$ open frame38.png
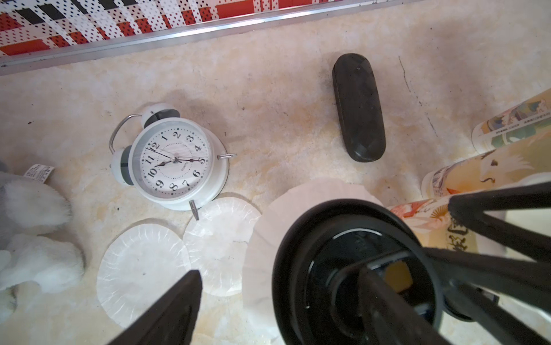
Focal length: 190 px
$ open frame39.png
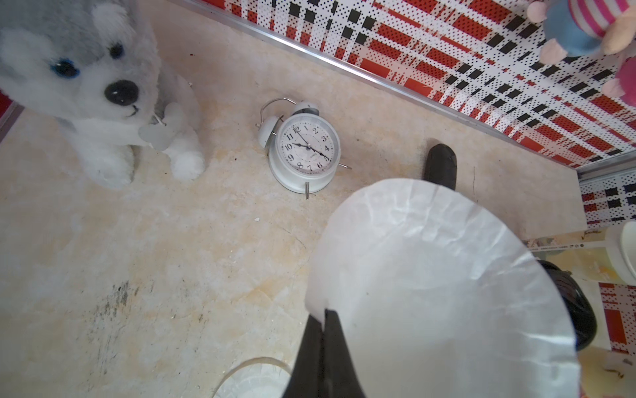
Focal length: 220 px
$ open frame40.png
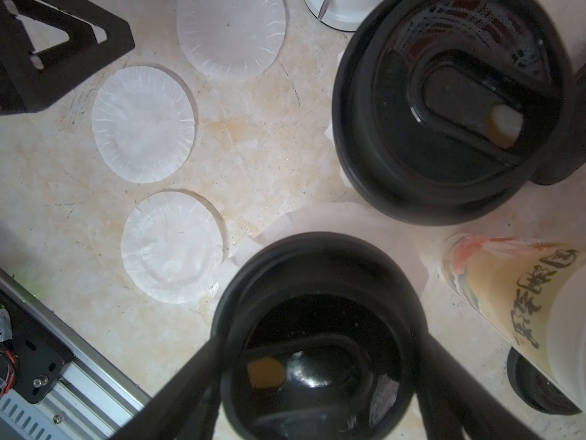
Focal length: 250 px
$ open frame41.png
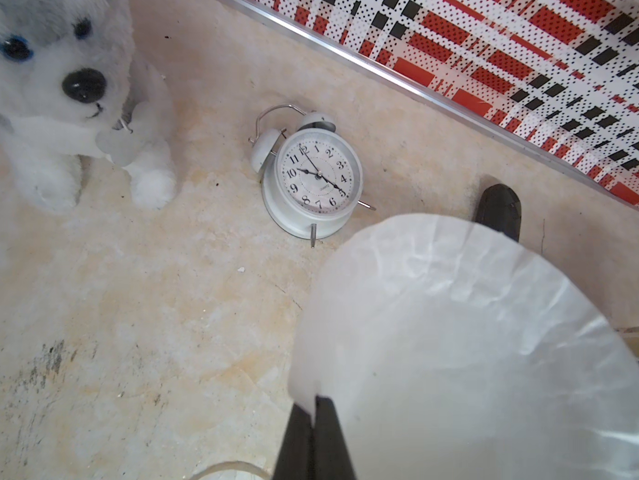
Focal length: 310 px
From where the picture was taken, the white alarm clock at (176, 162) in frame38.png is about twenty-five centimetres away.
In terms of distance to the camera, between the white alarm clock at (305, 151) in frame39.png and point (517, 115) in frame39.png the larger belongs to point (517, 115) in frame39.png.
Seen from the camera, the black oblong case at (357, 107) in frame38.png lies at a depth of twenty-eight centimetres.
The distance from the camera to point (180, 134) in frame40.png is twenty-nine centimetres.
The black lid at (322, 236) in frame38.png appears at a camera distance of ten centimetres.
